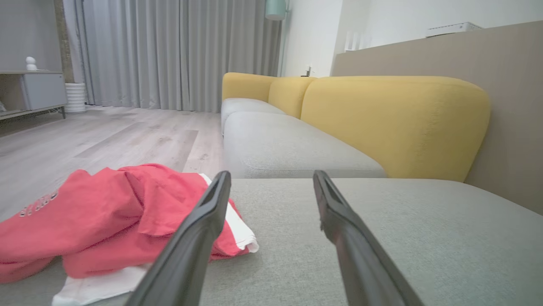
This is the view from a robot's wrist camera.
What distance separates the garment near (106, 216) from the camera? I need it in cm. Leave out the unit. 19.5
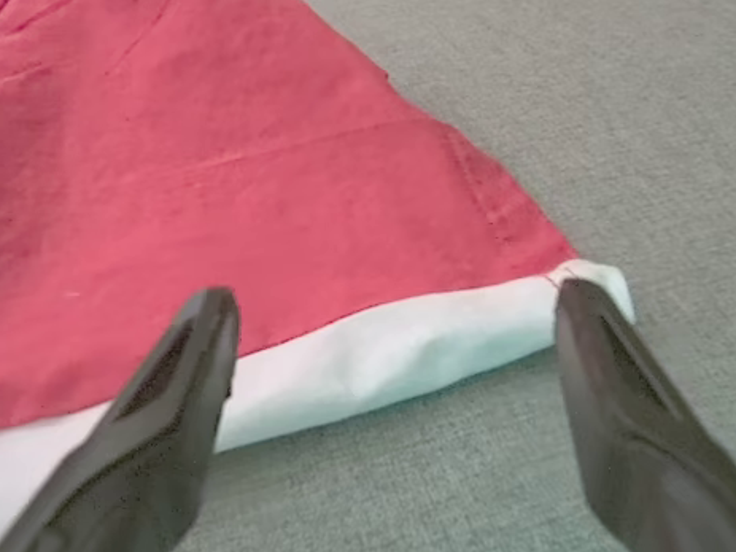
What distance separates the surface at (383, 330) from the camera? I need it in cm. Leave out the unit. 18.1
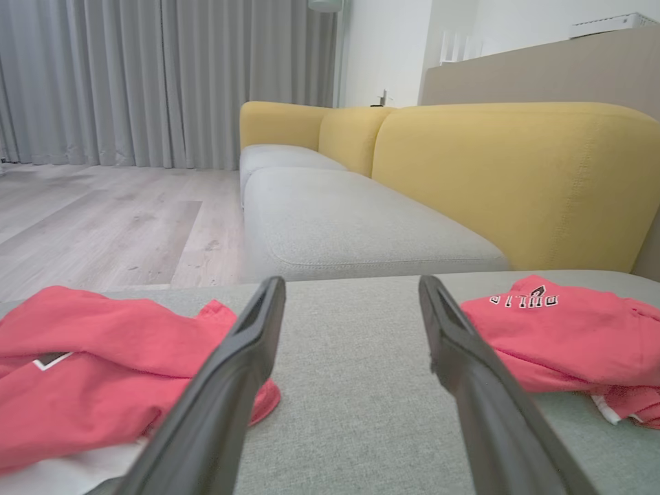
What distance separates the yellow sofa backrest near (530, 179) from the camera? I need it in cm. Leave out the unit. 74.7
